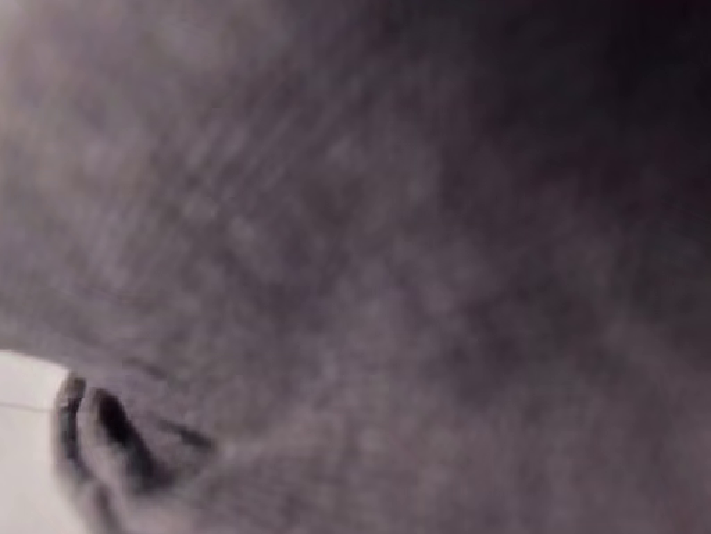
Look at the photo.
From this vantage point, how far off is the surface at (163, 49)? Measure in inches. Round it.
2 inches.

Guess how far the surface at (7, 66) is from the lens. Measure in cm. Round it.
5 centimetres.

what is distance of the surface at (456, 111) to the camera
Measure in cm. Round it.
5 centimetres.

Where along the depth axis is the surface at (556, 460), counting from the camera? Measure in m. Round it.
0.05 metres.

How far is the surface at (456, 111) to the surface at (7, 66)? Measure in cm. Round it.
5 centimetres.

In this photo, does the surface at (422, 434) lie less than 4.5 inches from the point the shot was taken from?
Yes.

